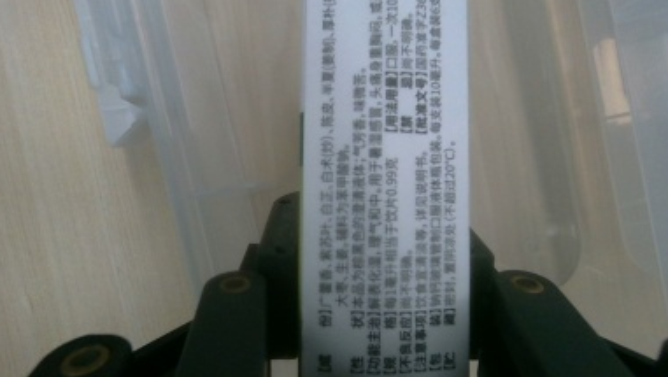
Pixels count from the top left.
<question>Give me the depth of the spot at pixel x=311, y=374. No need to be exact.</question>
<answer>7 cm</answer>
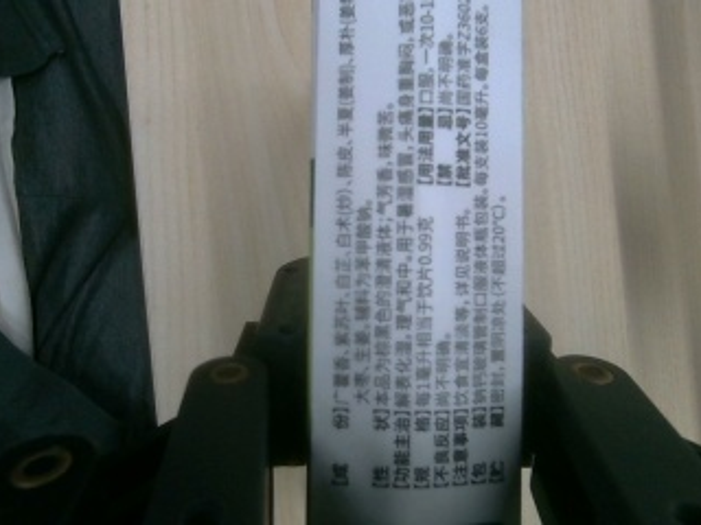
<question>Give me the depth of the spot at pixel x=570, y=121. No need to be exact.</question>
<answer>17 cm</answer>
